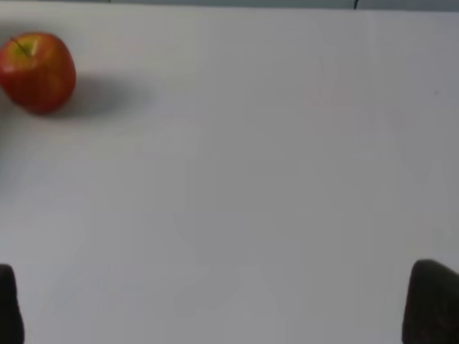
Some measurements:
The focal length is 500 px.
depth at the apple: 502 millimeters
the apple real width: 77 millimeters
